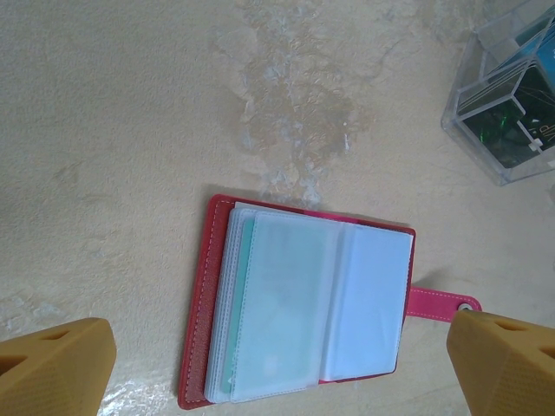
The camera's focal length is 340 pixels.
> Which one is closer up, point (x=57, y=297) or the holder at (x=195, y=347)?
Point (x=57, y=297)
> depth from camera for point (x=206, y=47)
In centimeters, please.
16.6 centimeters
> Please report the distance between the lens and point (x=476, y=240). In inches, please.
11.7 inches
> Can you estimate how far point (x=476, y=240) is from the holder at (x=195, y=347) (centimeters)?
25.8 centimeters
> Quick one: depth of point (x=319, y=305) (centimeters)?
19.3 centimeters
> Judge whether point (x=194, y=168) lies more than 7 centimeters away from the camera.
Yep
